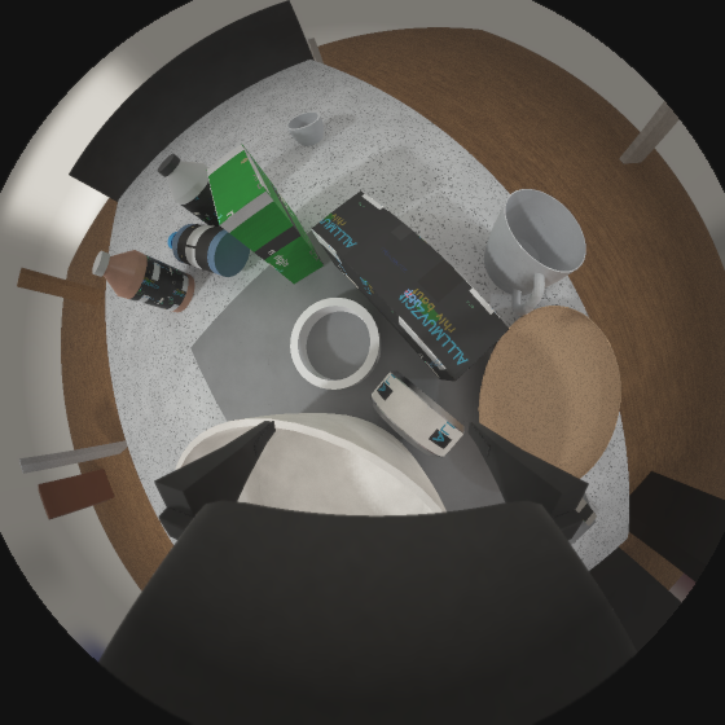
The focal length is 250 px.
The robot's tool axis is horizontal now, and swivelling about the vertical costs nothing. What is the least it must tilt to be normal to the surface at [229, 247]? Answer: About 0 deg.
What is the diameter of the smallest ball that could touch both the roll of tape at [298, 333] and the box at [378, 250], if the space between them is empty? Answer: About 1 cm.
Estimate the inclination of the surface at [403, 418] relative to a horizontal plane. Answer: About 16 deg.
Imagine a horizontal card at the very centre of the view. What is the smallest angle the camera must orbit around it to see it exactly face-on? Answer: About 10 deg.
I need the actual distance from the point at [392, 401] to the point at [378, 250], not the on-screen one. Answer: About 12 cm.
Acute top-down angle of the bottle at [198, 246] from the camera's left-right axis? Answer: About 24 deg.
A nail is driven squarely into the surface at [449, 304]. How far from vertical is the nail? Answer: About 0 deg.
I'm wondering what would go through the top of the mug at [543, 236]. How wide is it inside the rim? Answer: About 9 cm.
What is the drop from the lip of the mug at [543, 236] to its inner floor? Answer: About 8 cm.
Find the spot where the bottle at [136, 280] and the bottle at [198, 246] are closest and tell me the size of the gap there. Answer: About 1 cm.
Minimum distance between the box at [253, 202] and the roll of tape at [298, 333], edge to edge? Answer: About 5 cm.
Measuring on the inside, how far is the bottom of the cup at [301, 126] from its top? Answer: About 4 cm.
